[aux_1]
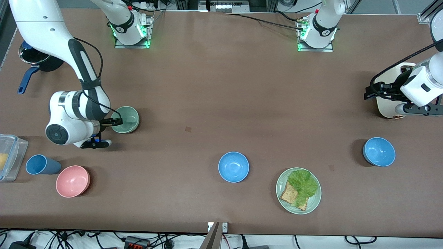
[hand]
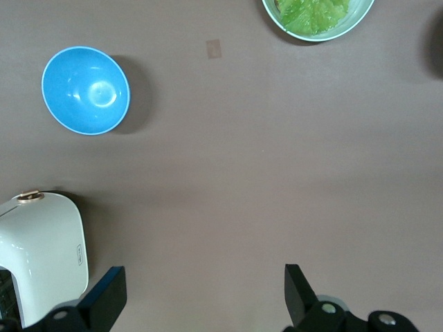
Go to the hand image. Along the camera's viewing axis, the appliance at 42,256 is 397 mm out.
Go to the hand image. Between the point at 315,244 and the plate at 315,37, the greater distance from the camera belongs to the point at 315,244.
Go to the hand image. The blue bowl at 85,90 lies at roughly 461 mm from the camera.
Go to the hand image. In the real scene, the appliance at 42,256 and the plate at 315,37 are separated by 554 mm, point to point.
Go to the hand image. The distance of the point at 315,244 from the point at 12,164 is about 618 mm.
